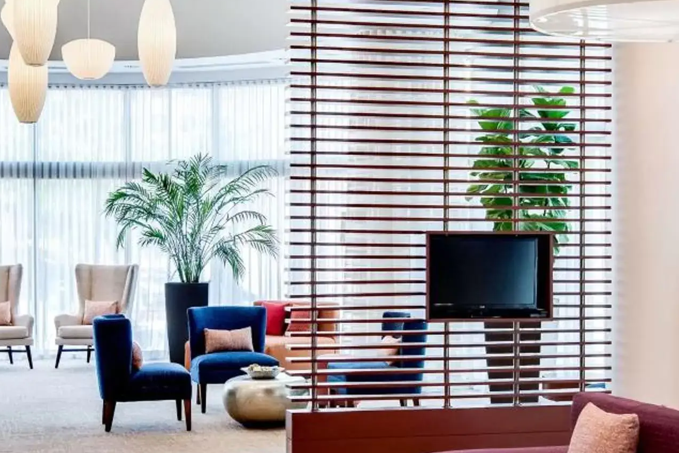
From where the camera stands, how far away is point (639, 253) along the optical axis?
7.62m

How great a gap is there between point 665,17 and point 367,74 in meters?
2.92

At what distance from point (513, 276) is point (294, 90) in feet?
5.30

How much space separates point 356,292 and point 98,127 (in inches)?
327

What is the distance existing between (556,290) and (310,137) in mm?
1715

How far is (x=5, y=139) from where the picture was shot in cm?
1514

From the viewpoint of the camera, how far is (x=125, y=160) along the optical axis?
15.3 metres

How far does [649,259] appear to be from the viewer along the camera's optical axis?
7563mm

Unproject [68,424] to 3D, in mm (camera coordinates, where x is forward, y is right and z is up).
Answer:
(10073, -2032, -1483)

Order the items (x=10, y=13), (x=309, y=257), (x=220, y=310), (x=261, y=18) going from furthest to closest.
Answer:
1. (x=261, y=18)
2. (x=220, y=310)
3. (x=10, y=13)
4. (x=309, y=257)

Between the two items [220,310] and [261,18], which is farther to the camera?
[261,18]

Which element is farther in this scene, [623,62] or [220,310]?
[220,310]

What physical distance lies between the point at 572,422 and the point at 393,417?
114 cm

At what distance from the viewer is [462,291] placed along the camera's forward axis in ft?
24.6

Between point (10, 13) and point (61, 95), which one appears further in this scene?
point (61, 95)

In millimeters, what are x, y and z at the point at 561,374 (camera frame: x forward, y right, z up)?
(7966, 1312, -875)

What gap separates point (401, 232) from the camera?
7504 millimetres

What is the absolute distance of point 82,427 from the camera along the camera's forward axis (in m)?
9.98

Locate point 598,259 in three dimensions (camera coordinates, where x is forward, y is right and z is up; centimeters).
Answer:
(796, 153, -20)

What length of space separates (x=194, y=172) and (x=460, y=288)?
292 inches

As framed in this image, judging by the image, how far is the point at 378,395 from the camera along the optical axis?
7546 millimetres

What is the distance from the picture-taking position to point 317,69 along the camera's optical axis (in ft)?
24.8

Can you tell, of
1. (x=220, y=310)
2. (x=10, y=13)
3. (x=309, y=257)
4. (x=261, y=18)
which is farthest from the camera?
(x=261, y=18)
